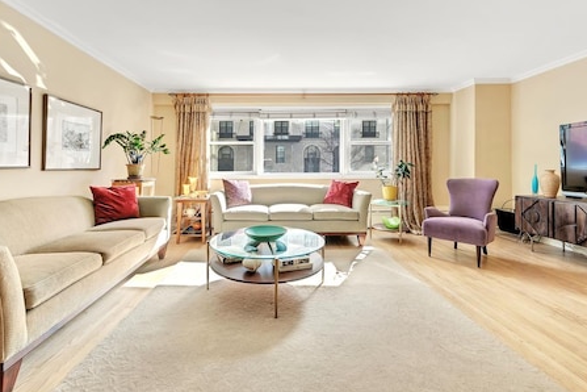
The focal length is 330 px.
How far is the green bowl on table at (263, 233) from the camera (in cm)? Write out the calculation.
Edges: (245, 232), (286, 232)
Actual span ≈ 33.5 cm
Apparent span = 286 - 245 = 41 px
Distance = focal length · actual span / apparent span = 330 · 33.5 / 41 = 269.6 cm
